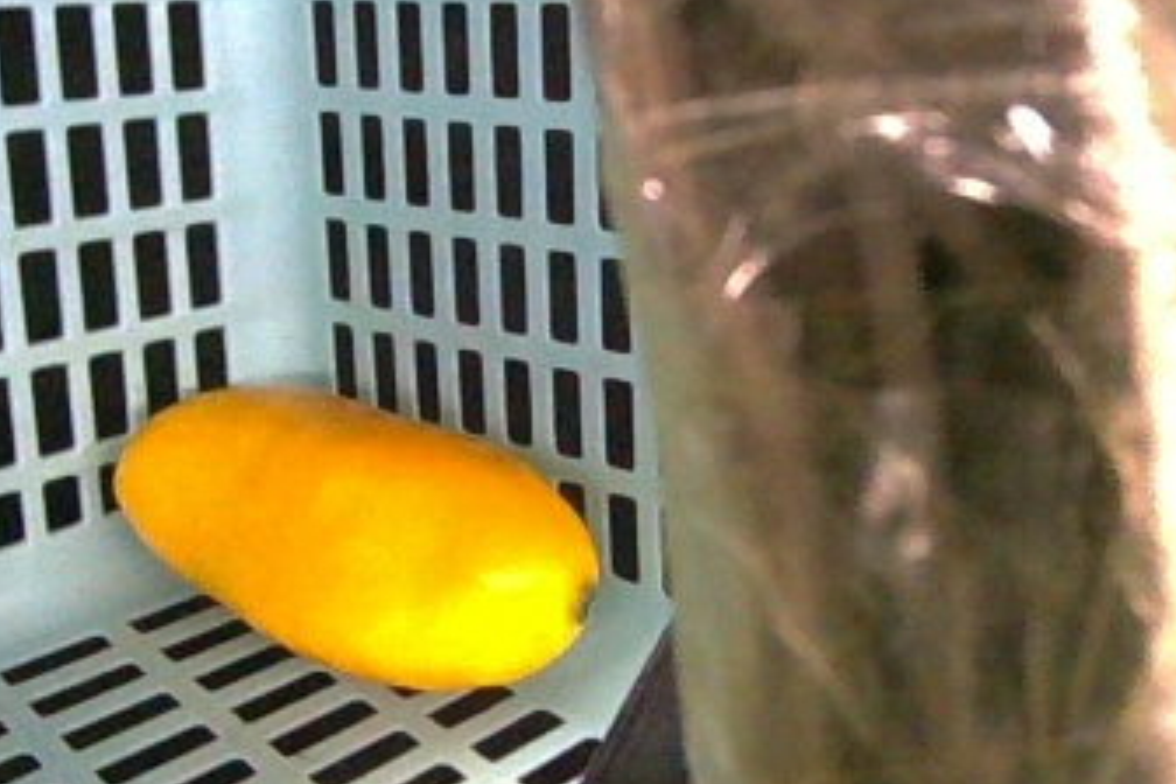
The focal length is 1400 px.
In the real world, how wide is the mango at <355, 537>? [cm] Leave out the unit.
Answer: 5.3
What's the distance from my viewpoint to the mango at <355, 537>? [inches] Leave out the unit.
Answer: 11.2
